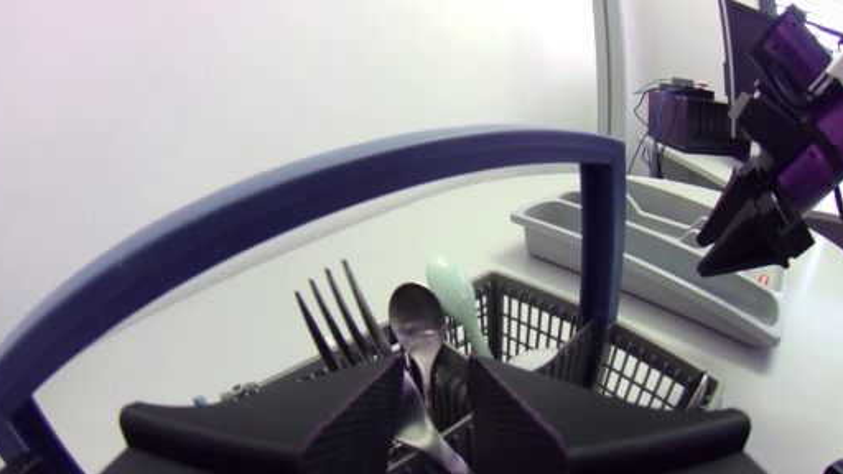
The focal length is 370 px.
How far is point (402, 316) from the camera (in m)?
0.181
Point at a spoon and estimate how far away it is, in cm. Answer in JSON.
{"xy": [415, 313], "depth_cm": 18.1}
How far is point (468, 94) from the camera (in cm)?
76.5
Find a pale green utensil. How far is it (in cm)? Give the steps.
Location: (458, 288)
Opposite edges: (434, 260), (485, 339)
Span in pixels = √((485 - 434)² + (339 - 260)²) = 94 px
Physical span ≈ 5.3 cm
Distance = focal length · physical span / span in pixels = 370 · 5.3 / 94 = 20.9 cm
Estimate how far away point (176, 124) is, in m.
0.412
